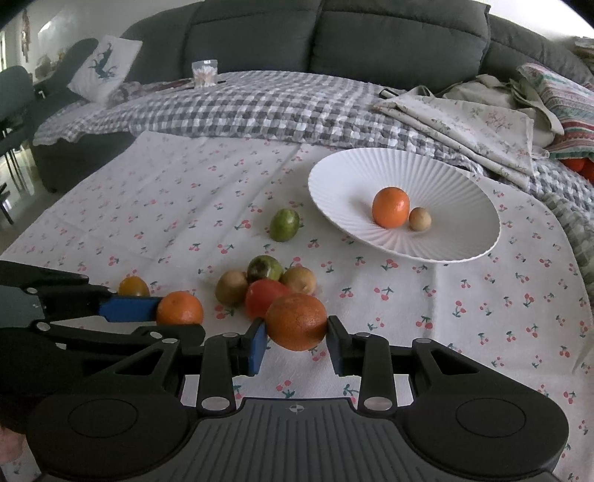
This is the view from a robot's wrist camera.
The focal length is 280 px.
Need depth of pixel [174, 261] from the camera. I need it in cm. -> Roughly 25.0 cm.
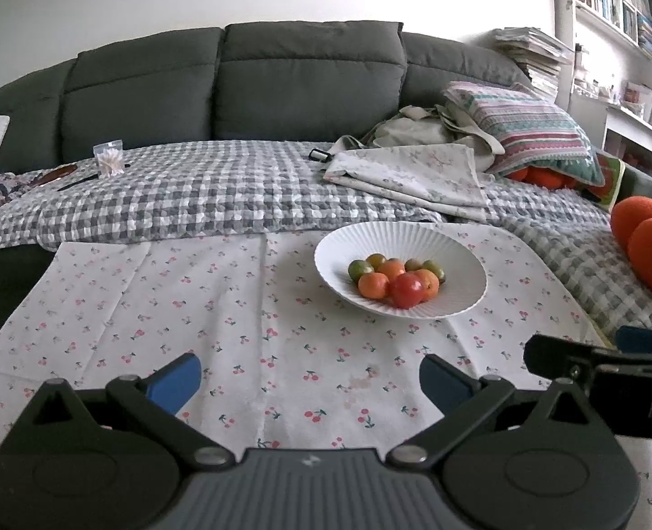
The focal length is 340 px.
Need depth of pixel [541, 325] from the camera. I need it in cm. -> Roughly 35.4 cm.
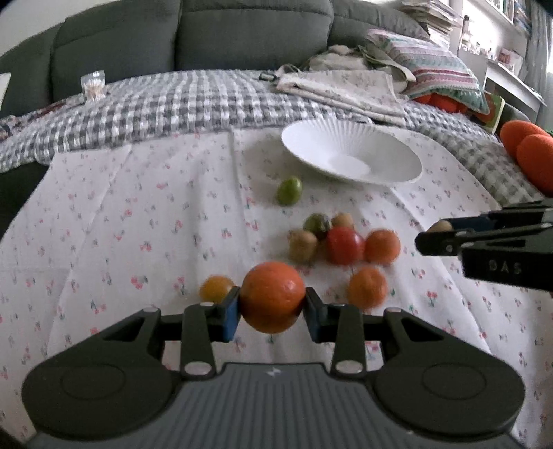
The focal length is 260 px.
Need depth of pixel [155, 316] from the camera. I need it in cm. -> Roughly 8.6 cm.
